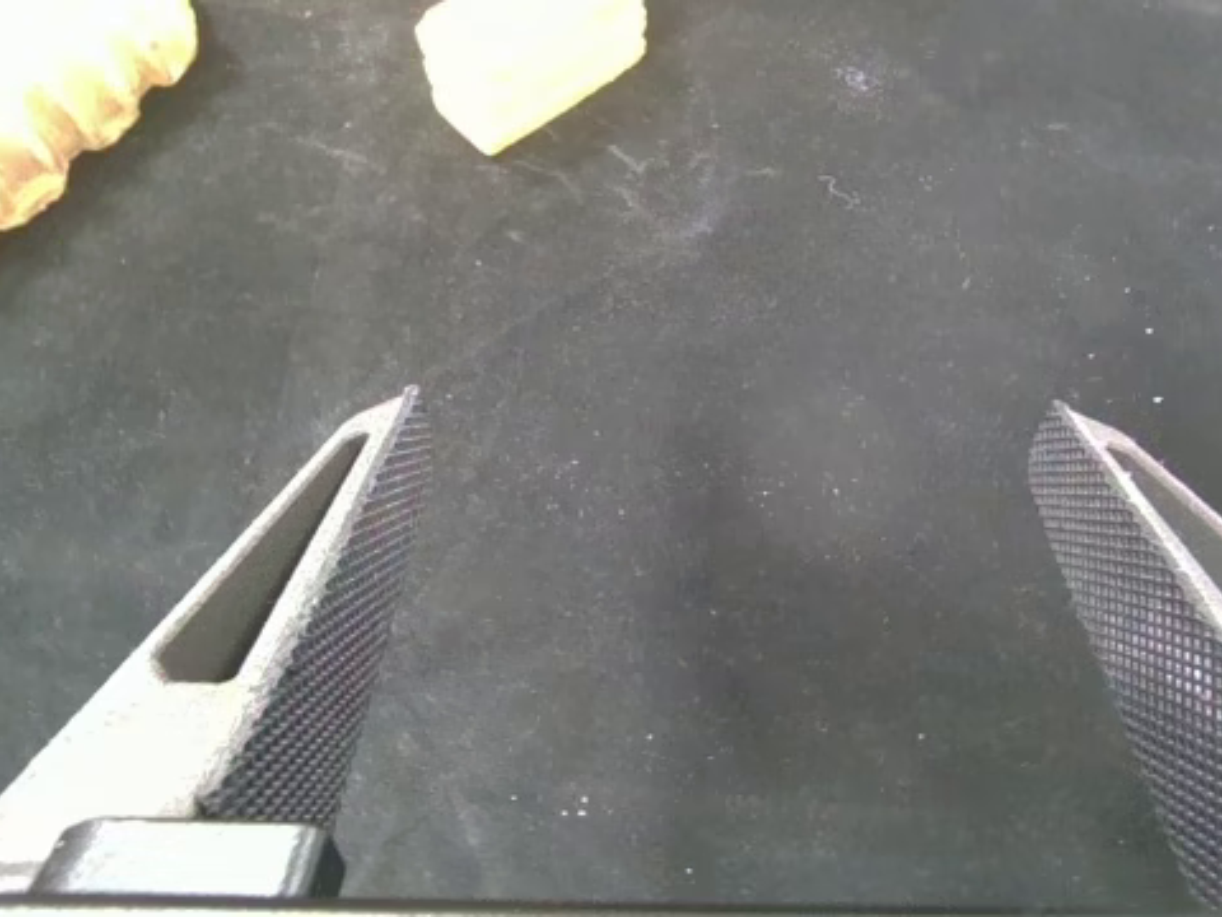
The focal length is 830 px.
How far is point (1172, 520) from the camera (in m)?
0.10
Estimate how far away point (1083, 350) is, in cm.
21.4
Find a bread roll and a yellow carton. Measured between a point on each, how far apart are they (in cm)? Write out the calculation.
Bread roll: pixel (1, 128), depth ≈ 21.9 cm
Yellow carton: pixel (528, 59), depth ≈ 22.4 cm
Difference in the image plane ≈ 14.2 cm
Depth difference = 22.4 - 21.9 = 0.5 cm
Total distance = √(difference in the image plane² + depth difference²) = √(14.2² + 0.5²) = 14.2 cm
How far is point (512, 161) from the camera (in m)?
0.24
